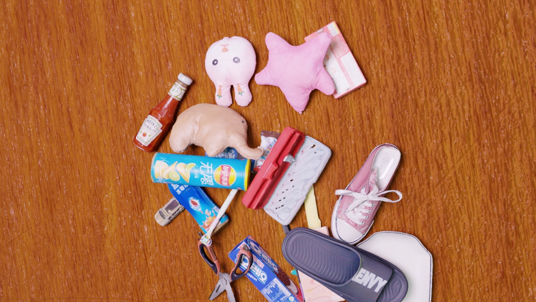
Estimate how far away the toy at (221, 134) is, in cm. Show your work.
Edge pixels: (169, 140), (263, 150)
True size ≈ 21.1 cm
Apparent size = sqrt((263 - 169)^2 + (150 - 140)^2) = 95 px
Focal length ≈ 380 px
Depth = focal length * true size / apparent size = 380 * 21.1 / 95 = 84.4 cm
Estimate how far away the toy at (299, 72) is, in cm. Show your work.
Edge pixels: (266, 34), (333, 92)
True size ≈ 19.3 cm
Apparent size = sqrt((333 - 266)^2 + (92 - 34)^2) = 89 px
Depth = focal length * true size / apparent size = 380 * 19.3 / 89 = 82.4 cm
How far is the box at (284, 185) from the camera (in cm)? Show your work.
Edge pixels: (310, 136), (266, 212)
True size ≈ 19.0 cm
Apparent size = sqrt((310 - 266)^2 + (212 - 136)^2) = 88 px
Depth = focal length * true size / apparent size = 380 * 19.0 / 88 = 82.0 cm
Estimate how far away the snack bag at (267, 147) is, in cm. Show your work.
Edge pixels: (273, 132), (252, 171)
True size ≈ 10.2 cm
Apparent size = sqrt((273 - 252)^2 + (171 - 132)^2) = 44 px
Depth = focal length * true size / apparent size = 380 * 10.2 / 44 = 88.1 cm
